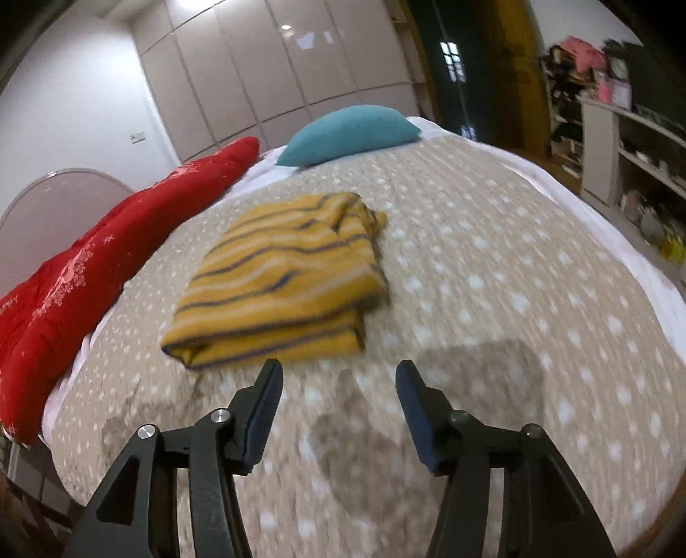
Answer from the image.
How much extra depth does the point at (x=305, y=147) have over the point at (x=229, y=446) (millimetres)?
624 millimeters
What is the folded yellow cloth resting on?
The folded yellow cloth is resting on the bed.
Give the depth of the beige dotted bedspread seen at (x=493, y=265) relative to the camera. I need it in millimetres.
216 millimeters
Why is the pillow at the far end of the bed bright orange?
It isn't orange; it's teal.
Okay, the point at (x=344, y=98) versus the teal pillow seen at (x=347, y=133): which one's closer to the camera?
The teal pillow seen at (x=347, y=133)
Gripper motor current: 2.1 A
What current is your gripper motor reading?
My gripper motor current reads 2.1 A.
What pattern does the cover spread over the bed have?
It has pale dots scattered on a beige background.
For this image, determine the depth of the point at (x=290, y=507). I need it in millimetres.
121 millimeters
